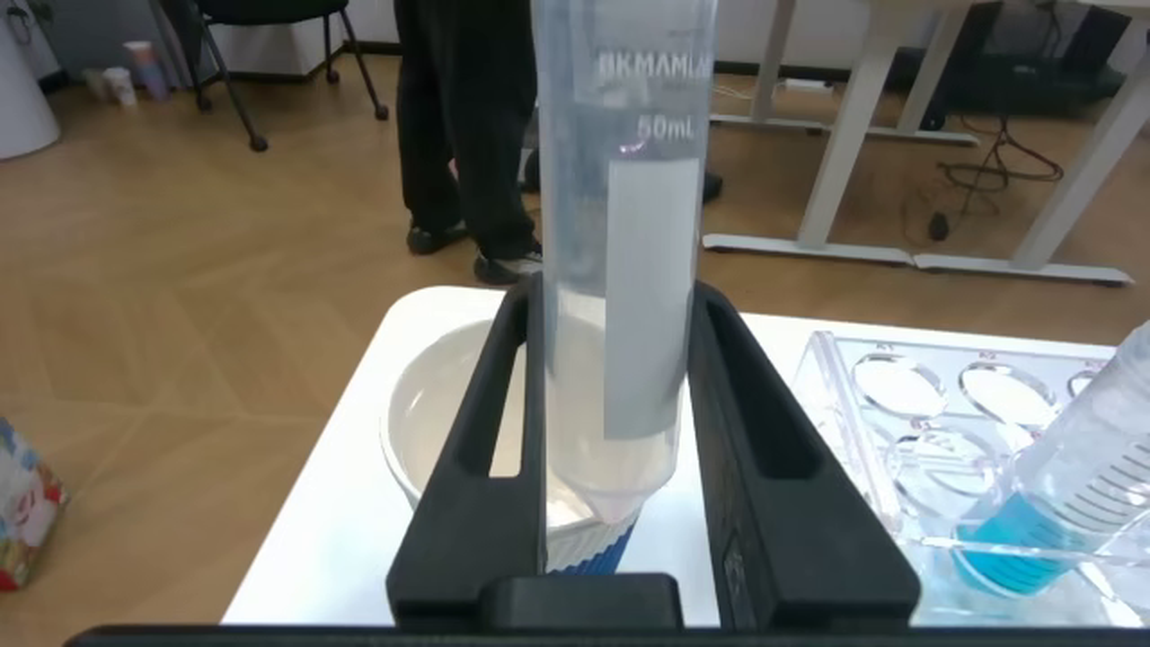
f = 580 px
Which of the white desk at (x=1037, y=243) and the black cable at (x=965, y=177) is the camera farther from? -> the black cable
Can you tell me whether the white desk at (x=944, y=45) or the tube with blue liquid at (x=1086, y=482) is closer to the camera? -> the tube with blue liquid
